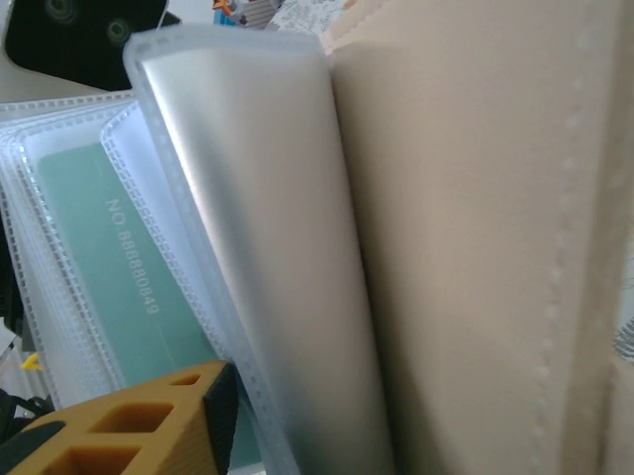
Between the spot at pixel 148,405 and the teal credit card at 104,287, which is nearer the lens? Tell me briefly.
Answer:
Going with the spot at pixel 148,405.
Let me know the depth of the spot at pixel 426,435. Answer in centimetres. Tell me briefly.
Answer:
Depth: 7.4 centimetres.
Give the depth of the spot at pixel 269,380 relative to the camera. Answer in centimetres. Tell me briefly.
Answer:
Estimated at 7.7 centimetres.
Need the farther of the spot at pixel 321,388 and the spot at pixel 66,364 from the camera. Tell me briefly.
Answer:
I think the spot at pixel 66,364.
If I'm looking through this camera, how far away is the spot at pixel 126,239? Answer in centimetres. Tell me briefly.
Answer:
Close to 9.2 centimetres.
